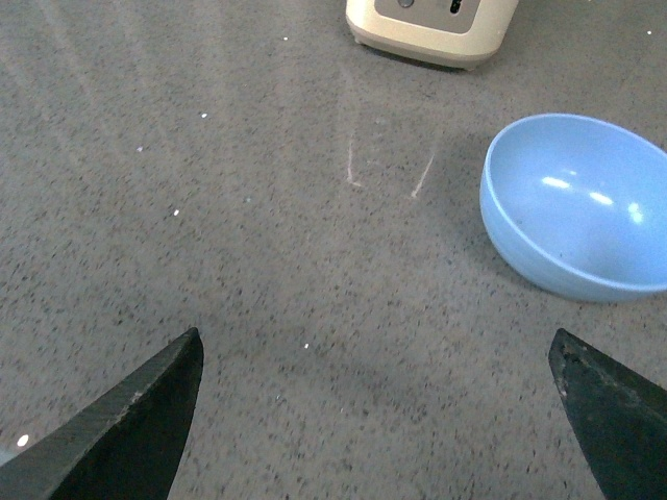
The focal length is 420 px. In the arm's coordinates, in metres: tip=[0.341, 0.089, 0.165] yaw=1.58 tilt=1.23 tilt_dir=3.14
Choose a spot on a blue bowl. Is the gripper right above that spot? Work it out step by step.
Blue bowl: at (573, 193)
Where the gripper would land: (332, 471)
Gap right in the image ≈ 0.173 m
Gap up in the image ≈ 0.181 m
Image right, in the arm's axes = (cos(yaw), sin(yaw)) = (cos(1.58), sin(1.58)) = (-0.009, 1.000)
Image up, in the arm's axes = (-sin(yaw), cos(yaw)) = (-1.000, -0.009)
Move = gap right * image right + gap up * image up = 0.173 * (-0.009, 1.000) + 0.181 * (-1.000, -0.009) = (-0.183, 0.171) m
Goal = tip + move = (0.341, 0.089) + (-0.183, 0.171) = (0.158, 0.260) m
Length of the move = sqrt((-0.183)^2 + 0.171^2) = 0.250 m
Lined up (within 0.02 m)? 0.250 >= 0.02, so no
